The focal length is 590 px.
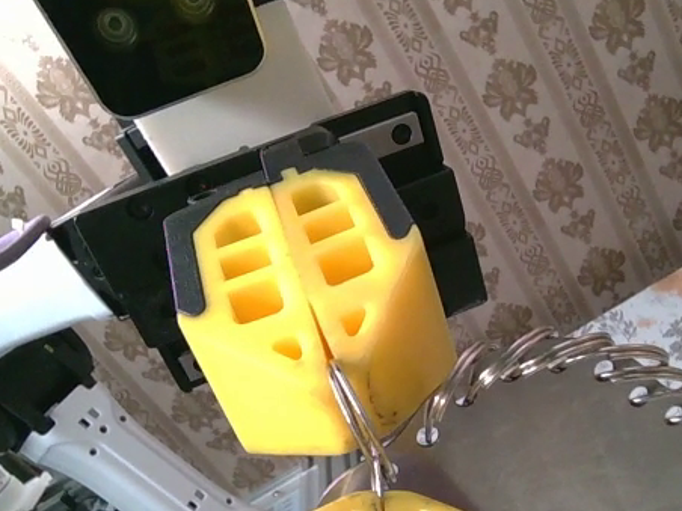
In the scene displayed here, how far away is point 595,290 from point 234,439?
0.539m

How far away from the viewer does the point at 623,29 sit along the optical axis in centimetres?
67.7

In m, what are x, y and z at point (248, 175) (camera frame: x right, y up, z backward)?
(-0.024, 0.020, -0.156)

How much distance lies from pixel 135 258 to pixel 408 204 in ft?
0.252

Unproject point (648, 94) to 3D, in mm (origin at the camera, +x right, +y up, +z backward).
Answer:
(371, 195, -701)

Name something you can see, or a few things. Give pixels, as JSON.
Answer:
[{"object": "keyring", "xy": [358, 421]}]

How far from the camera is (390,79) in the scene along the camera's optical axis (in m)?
0.687

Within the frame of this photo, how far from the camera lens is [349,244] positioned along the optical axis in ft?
0.391

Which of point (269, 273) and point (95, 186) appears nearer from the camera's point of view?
point (269, 273)

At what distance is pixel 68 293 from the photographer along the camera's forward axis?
317 millimetres

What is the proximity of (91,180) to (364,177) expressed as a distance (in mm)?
650

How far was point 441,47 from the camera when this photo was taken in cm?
67.8

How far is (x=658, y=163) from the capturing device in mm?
726

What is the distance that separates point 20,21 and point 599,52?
0.640 m

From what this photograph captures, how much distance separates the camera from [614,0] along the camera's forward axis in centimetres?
66.8

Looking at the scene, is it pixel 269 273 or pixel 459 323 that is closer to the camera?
pixel 269 273

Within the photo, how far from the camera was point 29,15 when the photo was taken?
65.4cm

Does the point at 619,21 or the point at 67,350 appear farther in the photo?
the point at 619,21
